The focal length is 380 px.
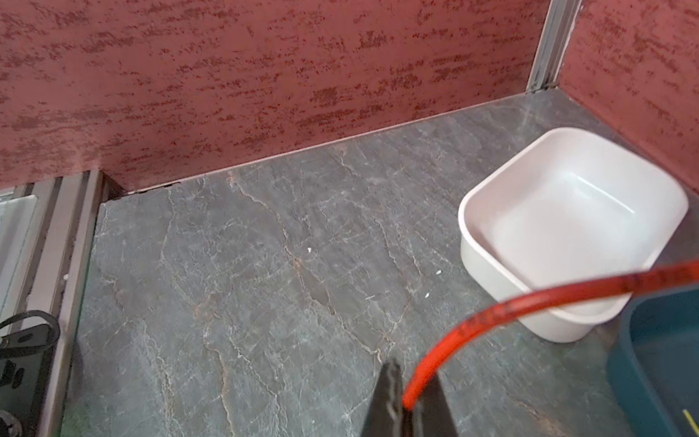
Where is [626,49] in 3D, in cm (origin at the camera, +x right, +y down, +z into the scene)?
(41.9, -23.8, 49.6)

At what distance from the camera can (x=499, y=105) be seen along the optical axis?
0.587 meters

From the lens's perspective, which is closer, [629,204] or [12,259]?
[629,204]

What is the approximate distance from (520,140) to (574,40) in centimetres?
22.8

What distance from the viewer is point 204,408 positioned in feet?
1.147

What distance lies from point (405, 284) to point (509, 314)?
326 mm

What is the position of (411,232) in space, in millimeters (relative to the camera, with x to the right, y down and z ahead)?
(75, 14, 441)

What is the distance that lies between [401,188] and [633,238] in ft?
0.907

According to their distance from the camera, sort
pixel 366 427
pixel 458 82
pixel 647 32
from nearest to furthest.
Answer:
1. pixel 366 427
2. pixel 647 32
3. pixel 458 82

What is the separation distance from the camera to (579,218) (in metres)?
0.430

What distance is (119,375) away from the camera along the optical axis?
37.3 cm

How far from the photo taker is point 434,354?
0.089m

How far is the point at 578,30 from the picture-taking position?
56.4 cm

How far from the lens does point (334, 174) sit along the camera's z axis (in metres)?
0.509

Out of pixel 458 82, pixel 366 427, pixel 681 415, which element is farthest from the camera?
pixel 458 82

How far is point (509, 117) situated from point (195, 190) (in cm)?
46.7

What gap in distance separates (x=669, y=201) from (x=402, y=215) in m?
0.295

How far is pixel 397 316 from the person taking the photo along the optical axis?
14.98 inches

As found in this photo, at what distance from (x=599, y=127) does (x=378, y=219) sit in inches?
15.37

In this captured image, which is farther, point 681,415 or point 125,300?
point 125,300

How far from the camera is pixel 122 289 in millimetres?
425

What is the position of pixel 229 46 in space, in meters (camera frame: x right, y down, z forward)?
(-0.146, -0.203, 0.474)

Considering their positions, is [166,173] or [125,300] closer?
[125,300]
